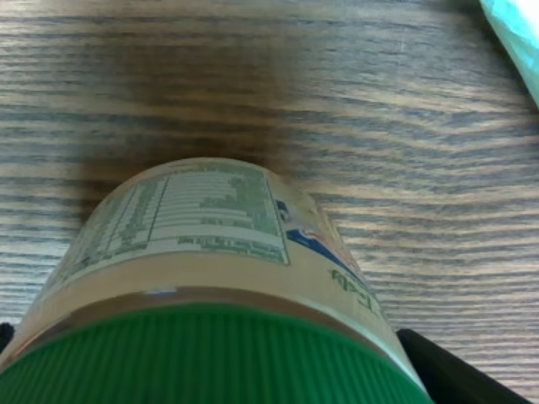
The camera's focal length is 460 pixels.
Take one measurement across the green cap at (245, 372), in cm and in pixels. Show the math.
True span ≈ 5.2 cm
Edges: (3, 372), (400, 372)
Span in the image = 400 - 3 = 397 px
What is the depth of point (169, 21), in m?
0.099
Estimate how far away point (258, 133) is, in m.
0.107
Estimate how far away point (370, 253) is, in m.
0.116
